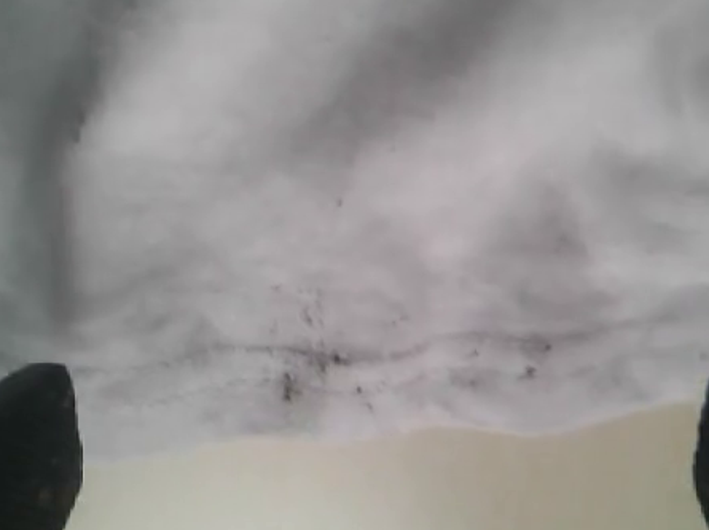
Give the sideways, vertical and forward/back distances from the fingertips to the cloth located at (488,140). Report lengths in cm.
Roughly 1.7 cm to the right, 3.5 cm up and 3.4 cm forward.
